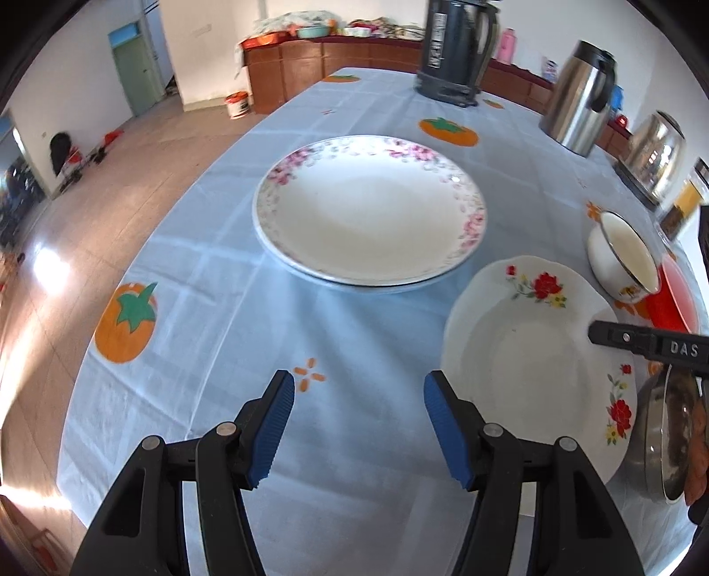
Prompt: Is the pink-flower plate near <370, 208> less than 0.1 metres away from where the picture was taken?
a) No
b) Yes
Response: a

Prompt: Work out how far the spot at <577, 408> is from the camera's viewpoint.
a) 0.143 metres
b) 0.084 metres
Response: a

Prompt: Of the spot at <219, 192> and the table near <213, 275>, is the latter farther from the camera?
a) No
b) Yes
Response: a

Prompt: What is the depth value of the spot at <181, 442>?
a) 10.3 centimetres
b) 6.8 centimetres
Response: b

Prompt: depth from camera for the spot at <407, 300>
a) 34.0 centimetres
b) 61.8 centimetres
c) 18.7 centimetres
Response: c

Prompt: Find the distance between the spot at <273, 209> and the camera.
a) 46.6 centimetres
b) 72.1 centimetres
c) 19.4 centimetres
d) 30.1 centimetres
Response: c

